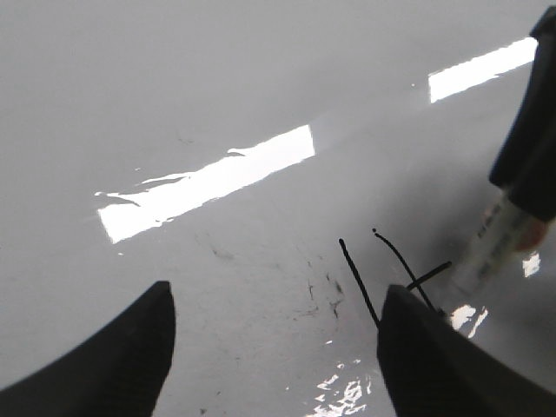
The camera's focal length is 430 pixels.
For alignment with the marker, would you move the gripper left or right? right
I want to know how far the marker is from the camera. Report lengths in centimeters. around 20.0cm
